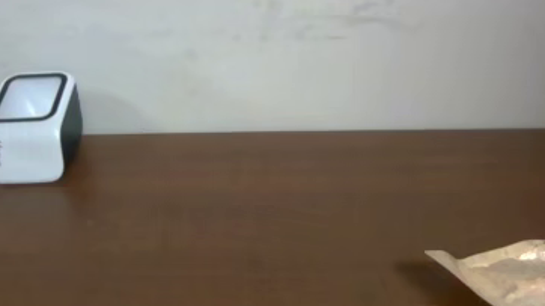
For the log: distance between pixel (276, 68) and the scanner seen at (29, 128)? Measure in cm. Just the number. Answer: 29.2
What is the direct line distance between pixel (203, 249) and pixel (154, 180)? Measure in cm. Just the number. Answer: 13.9
At what distance from the camera does the scanner seen at (29, 128) appear? Measure in cm. Just the number. Answer: 49.1
From the camera, how far is pixel (154, 180)? Measure in cm. Just the number. Answer: 51.8
Given pixel (85, 133) and pixel (203, 249), return the one farther from the camera. Answer: pixel (85, 133)
